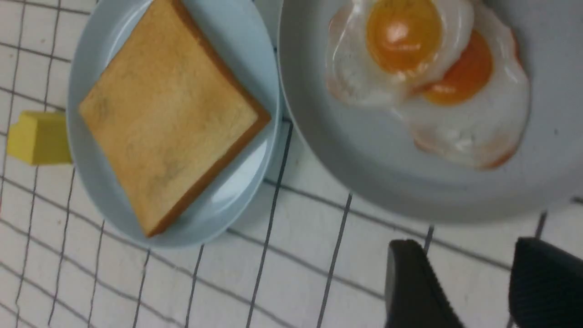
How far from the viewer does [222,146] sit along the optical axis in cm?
26.6

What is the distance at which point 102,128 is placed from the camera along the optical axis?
12.27 inches

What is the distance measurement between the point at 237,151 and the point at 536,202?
17.5 centimetres

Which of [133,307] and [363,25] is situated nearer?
[363,25]

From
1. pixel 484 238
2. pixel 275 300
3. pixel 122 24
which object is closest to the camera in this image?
pixel 484 238

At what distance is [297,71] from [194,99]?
0.242ft

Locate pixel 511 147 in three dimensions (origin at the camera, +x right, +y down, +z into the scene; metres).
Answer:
(0.107, -0.012, 0.209)

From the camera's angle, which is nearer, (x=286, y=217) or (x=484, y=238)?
(x=484, y=238)

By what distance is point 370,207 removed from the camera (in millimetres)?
246

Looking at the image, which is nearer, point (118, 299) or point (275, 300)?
point (275, 300)

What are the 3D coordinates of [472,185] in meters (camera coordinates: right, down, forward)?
(0.089, 0.007, 0.215)

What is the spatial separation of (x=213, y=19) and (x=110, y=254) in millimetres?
206

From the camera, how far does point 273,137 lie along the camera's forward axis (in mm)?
251

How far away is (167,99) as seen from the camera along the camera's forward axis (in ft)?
0.936

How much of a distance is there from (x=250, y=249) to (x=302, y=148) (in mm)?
79

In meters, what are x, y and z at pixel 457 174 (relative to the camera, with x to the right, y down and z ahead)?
(0.083, 0.002, 0.220)

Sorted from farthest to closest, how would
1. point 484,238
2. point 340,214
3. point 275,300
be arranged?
point 275,300
point 340,214
point 484,238

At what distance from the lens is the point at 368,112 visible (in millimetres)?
243

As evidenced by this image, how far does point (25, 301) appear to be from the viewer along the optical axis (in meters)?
0.395

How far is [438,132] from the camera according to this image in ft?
0.729

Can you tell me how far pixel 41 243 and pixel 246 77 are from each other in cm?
26.1

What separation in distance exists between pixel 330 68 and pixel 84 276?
27.5 centimetres

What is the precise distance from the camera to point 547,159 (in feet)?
0.659
